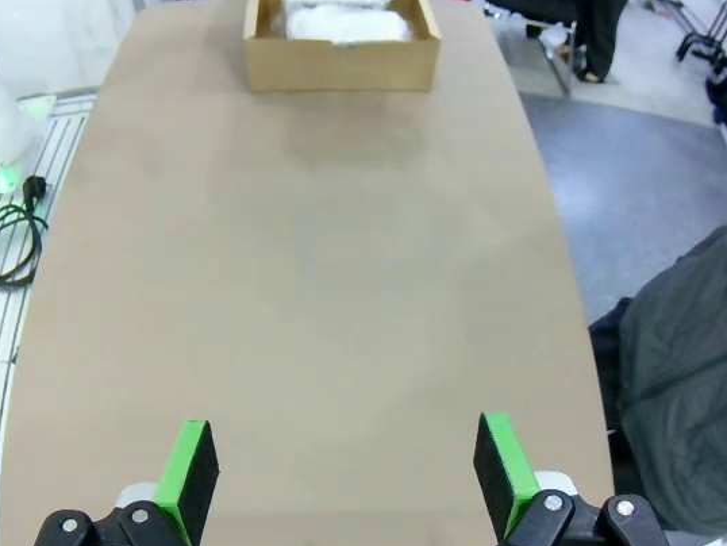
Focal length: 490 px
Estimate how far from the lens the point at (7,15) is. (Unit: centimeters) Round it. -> 131 centimeters.
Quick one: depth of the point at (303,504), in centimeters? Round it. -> 38 centimeters.
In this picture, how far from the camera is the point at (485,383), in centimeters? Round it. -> 44 centimeters.
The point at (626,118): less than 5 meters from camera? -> Yep.
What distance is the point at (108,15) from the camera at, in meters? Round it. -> 1.49 meters.
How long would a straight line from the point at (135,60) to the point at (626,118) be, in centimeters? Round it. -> 222 centimeters.
